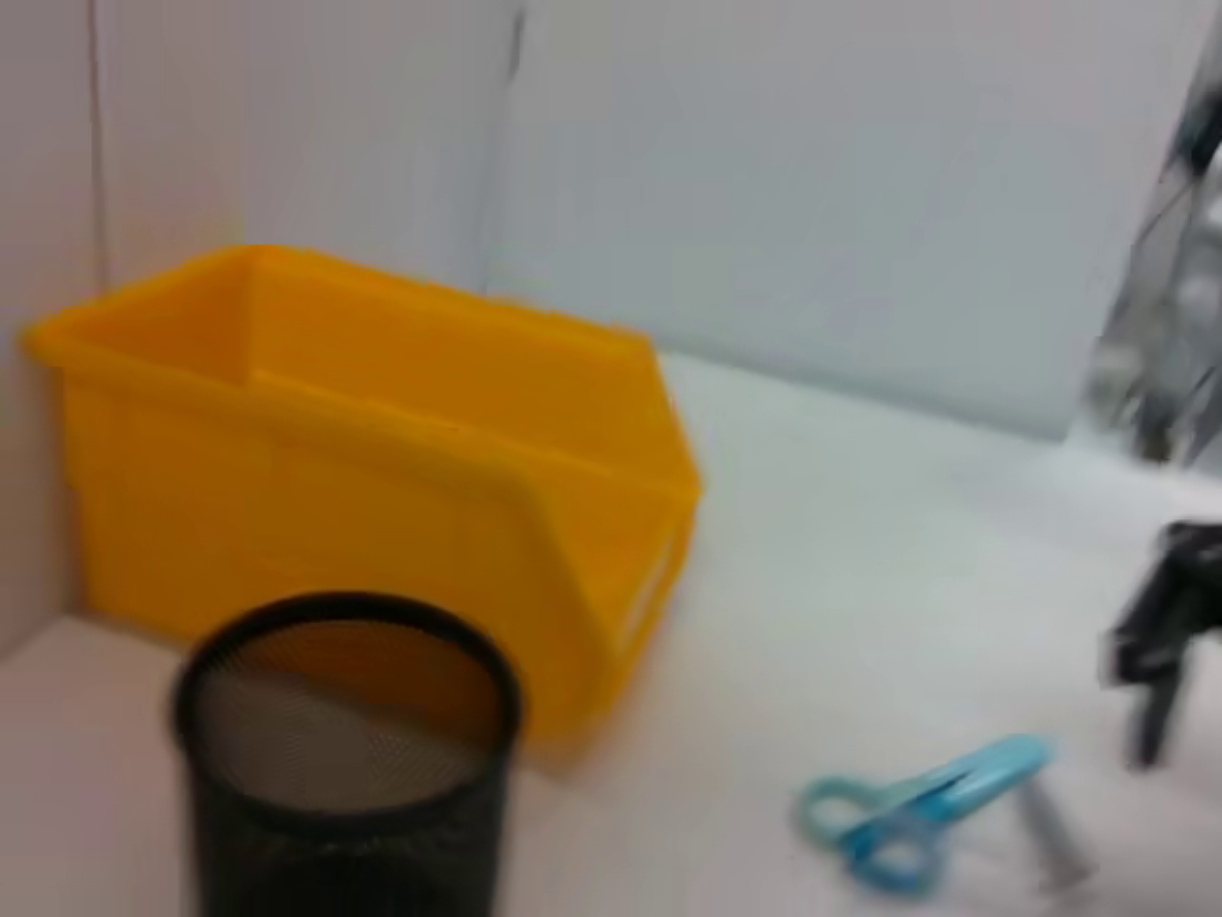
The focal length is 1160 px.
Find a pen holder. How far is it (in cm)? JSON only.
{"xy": [346, 767], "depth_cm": 33.7}
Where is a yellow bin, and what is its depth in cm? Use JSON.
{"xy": [365, 480], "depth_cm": 37.7}
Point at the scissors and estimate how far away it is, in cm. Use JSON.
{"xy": [927, 812], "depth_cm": 40.8}
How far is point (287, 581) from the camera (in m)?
0.411
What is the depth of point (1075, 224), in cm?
71.2
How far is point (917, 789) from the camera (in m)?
0.419
